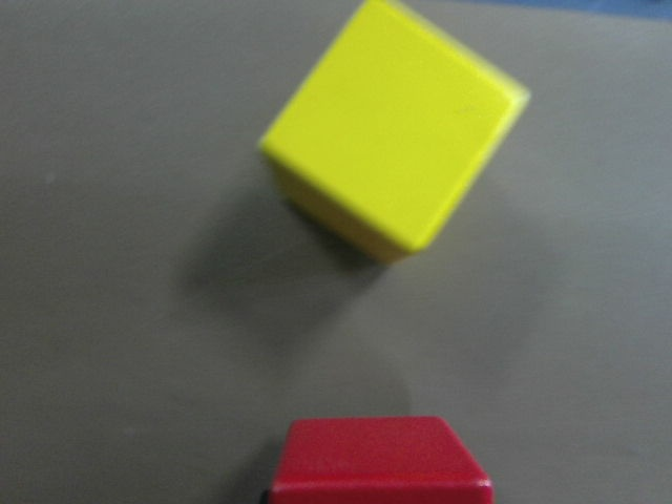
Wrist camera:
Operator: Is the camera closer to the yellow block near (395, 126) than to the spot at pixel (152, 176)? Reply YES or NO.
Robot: YES
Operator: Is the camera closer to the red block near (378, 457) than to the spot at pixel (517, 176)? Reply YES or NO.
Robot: YES
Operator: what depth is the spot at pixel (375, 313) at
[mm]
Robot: Roughly 167 mm.
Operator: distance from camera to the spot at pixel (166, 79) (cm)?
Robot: About 17.1 cm.
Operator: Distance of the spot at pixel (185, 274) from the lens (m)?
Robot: 0.167 m from the camera.
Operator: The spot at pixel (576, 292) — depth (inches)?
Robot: 6.7 in.
